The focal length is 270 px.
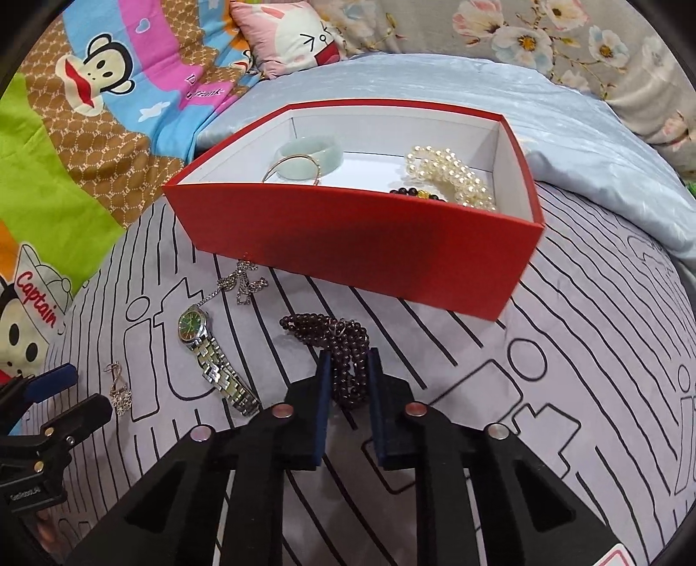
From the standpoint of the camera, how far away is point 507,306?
13.5 centimetres

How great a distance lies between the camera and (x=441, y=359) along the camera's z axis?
0.123 m

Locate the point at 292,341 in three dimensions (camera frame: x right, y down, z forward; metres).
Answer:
(-0.030, 0.026, 0.139)

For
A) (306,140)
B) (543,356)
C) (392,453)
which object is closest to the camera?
(392,453)

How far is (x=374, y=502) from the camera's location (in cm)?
8.8

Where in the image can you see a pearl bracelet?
[453, 174]

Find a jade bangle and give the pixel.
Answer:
(310, 150)

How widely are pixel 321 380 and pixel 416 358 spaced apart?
52 millimetres

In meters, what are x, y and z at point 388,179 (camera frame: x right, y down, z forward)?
(0.035, -0.101, 0.224)

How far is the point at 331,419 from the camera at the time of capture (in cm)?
11.3

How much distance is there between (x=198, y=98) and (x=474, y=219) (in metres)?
0.586

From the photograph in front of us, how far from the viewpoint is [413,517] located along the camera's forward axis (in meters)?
0.081

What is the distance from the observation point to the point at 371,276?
0.141 m

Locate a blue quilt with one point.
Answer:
[587, 131]

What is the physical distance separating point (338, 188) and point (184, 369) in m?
0.133

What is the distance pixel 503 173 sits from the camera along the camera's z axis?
0.542 feet

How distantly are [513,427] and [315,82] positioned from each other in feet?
2.067

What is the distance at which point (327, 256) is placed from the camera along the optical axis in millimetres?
141

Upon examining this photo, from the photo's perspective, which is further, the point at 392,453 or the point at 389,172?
the point at 389,172

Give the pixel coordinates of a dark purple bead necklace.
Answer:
[331,335]

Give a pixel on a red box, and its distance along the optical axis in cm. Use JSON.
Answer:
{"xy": [361, 244], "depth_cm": 12.4}

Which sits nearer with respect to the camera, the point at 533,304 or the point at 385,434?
the point at 385,434
